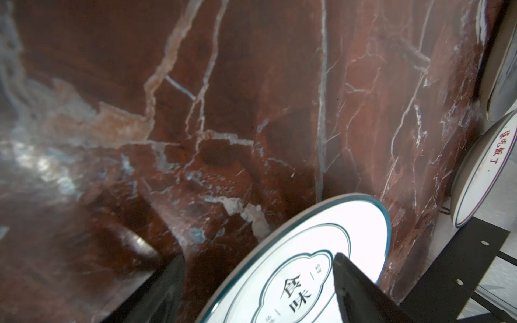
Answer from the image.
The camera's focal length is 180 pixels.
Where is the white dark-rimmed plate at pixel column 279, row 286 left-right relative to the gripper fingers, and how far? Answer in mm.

17 mm right

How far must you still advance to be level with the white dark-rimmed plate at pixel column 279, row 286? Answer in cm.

2.2 cm

